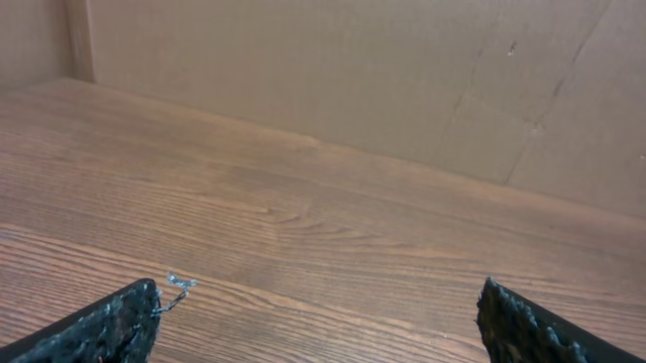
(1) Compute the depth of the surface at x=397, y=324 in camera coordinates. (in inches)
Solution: Approximately 11.7 in.
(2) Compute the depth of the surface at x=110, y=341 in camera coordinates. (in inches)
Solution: Approximately 2.9 in.
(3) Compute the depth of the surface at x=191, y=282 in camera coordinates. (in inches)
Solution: Approximately 11.4 in.
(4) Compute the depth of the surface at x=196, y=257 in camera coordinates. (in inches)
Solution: Approximately 12.4 in.
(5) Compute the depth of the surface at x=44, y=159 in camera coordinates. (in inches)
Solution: Approximately 15.6 in.
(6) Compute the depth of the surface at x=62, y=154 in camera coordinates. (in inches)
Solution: Approximately 16.2 in.
